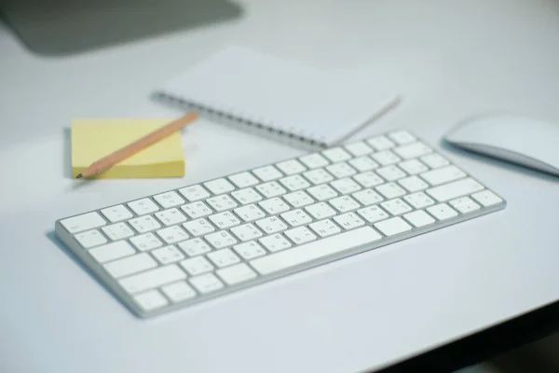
Operator: Checking: how far is the wooden pencil at (137,145) from the spiral notebook at (279,97)?
Robot: Roughly 5.5 in
Operator: Of the white keyboard at (272,220) and the notebook spiral binding at (246,123), which is a longer way from the camera?
Robot: The notebook spiral binding
Operator: please estimate depth for the yellow sticky note pad at (120,136)
Robot: Roughly 35.5 in
Operator: How far is pixel (556,158) from where the picture was taken?
Robot: Roughly 35.3 in
